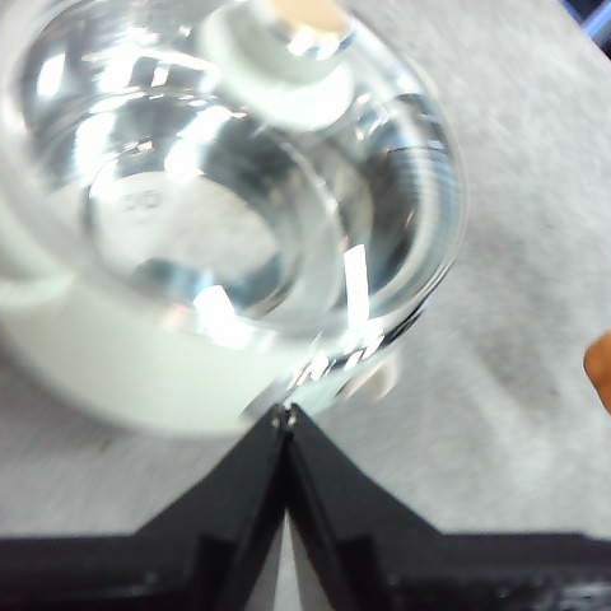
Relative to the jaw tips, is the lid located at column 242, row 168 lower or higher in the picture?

The lid located at column 242, row 168 is higher in the picture.

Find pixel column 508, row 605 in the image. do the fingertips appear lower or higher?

The fingertips are higher in the image.

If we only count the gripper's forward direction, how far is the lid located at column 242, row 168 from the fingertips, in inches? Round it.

I'd say 11 in.

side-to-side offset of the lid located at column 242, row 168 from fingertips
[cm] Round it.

3 cm left or so.

